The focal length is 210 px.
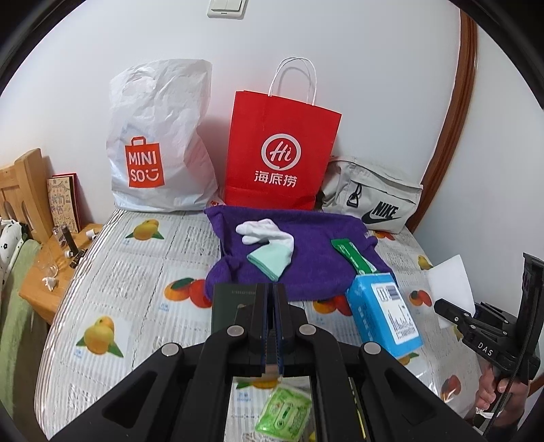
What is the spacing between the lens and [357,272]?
39.0 centimetres

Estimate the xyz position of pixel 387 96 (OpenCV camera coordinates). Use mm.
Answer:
(350, -414, 439)

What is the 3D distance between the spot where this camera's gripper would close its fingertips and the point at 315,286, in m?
0.208

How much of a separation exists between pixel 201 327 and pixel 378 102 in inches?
27.28

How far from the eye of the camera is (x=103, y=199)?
542mm

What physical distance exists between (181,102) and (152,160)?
115 millimetres

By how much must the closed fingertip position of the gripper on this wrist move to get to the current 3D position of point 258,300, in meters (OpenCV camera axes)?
(-0.004, -0.004, -0.033)

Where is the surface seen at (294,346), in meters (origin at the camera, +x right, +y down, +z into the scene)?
(0.009, 0.040, 0.068)

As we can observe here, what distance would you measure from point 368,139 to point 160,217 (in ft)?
1.991

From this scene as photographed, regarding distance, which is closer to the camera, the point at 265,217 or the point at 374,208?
the point at 265,217

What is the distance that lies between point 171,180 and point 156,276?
0.589 ft

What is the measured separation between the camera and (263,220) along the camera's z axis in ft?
1.379

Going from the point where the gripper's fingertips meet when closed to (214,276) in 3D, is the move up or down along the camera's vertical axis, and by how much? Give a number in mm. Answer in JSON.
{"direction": "down", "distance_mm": 25}

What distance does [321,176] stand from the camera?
466mm

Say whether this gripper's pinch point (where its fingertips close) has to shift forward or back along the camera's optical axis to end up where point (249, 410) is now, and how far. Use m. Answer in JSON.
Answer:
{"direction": "forward", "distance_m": 0.058}

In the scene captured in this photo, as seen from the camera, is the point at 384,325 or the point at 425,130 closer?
the point at 384,325

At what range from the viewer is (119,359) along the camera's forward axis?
189mm

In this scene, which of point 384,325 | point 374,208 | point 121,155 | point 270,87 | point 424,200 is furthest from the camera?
point 424,200

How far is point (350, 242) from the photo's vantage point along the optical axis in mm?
458

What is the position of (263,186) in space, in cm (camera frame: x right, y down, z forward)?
(-1.2, -11.5, 47.5)

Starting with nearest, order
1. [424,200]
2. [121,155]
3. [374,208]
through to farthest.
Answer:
[121,155]
[374,208]
[424,200]

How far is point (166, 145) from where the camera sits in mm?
309

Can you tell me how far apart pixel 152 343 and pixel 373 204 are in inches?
22.18

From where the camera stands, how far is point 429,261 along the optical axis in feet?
1.690

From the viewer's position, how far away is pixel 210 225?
43.5 centimetres

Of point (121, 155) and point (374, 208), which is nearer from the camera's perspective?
point (121, 155)

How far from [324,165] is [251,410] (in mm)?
478
